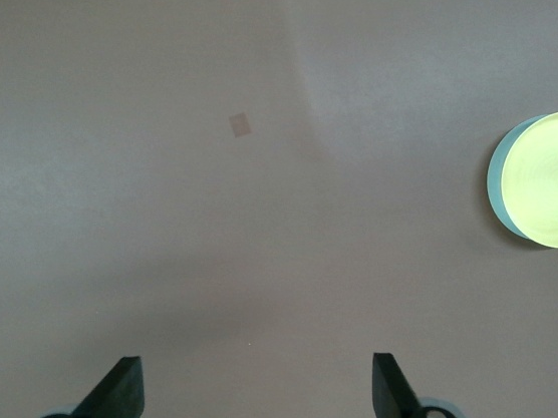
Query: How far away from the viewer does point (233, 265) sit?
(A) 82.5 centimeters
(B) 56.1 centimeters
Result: B
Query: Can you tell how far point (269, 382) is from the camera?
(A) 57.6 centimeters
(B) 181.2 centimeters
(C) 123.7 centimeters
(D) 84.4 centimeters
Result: A
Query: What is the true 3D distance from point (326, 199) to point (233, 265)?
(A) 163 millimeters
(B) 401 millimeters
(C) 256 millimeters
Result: A
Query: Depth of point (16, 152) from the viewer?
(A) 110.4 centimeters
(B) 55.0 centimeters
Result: B
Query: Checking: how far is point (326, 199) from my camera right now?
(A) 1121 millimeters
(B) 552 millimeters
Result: B
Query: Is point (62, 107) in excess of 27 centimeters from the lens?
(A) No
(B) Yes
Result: B
